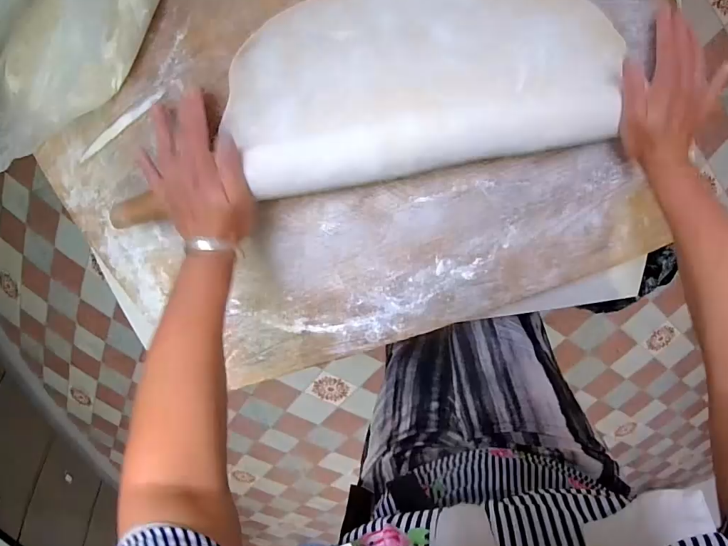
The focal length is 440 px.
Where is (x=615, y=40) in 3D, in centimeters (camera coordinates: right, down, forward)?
(22.8, -22.3, 32.0)

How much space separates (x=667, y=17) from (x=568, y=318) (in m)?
1.146

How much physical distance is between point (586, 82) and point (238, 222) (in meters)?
0.346

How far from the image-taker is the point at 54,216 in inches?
43.20

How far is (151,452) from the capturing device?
28.7 centimetres

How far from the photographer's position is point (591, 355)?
1.363 meters

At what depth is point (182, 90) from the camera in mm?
377

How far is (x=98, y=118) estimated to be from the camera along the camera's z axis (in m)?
0.402

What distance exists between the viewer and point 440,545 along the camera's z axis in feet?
0.816

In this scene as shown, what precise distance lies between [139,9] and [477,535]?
510mm

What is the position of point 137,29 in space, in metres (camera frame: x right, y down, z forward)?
(-0.228, -0.224, 0.331)

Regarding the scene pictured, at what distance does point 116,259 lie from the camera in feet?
1.675

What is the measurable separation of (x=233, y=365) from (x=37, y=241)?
990 millimetres

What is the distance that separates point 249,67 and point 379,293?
0.956ft

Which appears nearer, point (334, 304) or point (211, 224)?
point (211, 224)

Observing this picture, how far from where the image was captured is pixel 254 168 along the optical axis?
416 mm

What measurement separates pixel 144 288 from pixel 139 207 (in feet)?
0.529

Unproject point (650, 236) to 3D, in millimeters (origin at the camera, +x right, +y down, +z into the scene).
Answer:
(354, -45, 461)

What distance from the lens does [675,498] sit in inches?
7.18
